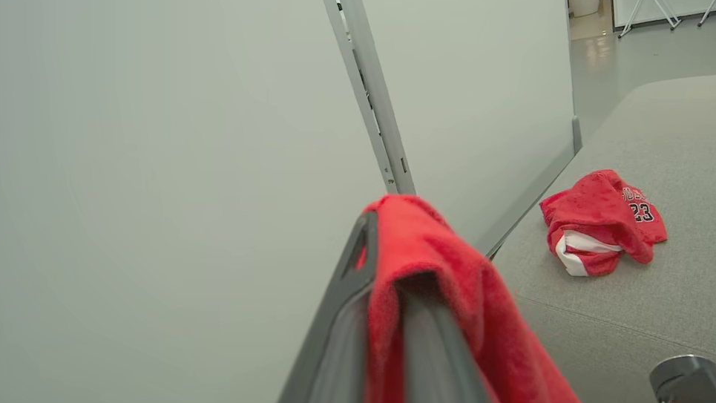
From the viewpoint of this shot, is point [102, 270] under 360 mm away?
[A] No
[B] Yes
[A] No
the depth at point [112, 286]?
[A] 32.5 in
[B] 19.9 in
[B] 19.9 in
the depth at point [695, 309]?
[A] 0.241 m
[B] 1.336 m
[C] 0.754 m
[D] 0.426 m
[D] 0.426 m
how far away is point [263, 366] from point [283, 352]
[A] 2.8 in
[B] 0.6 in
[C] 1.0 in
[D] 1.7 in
[D] 1.7 in
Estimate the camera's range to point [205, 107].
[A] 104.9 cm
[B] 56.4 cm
[B] 56.4 cm
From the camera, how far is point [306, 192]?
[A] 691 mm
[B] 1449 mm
[A] 691 mm
